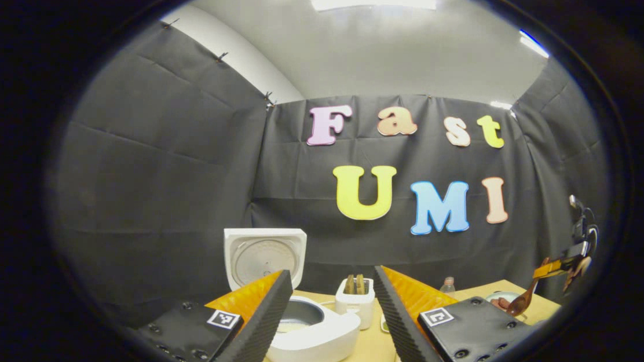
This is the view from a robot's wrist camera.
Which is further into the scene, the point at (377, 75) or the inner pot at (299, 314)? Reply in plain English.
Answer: Looks like the point at (377, 75).
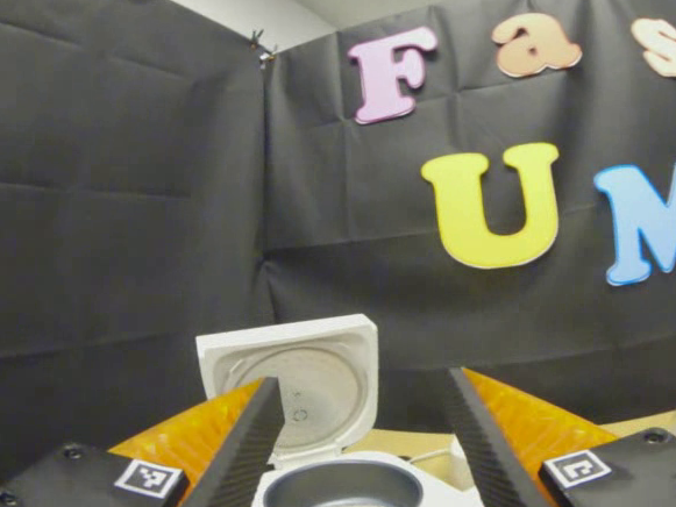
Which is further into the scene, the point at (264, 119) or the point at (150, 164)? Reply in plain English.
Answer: Looks like the point at (264, 119).
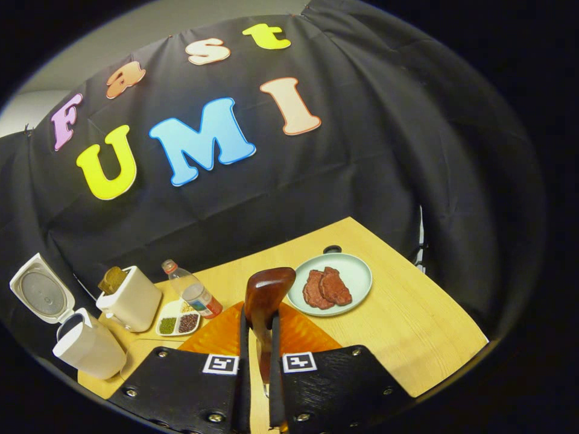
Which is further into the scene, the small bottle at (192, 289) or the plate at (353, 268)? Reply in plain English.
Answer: Looks like the plate.
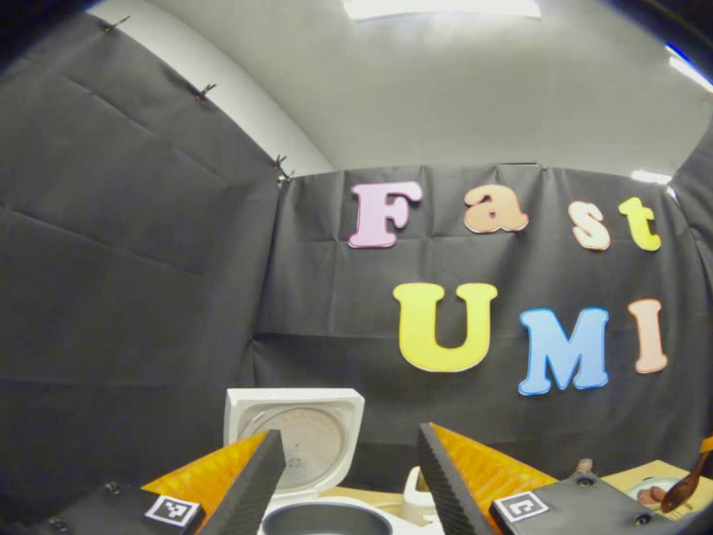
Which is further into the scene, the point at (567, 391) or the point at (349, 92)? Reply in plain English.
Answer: Looks like the point at (349, 92).
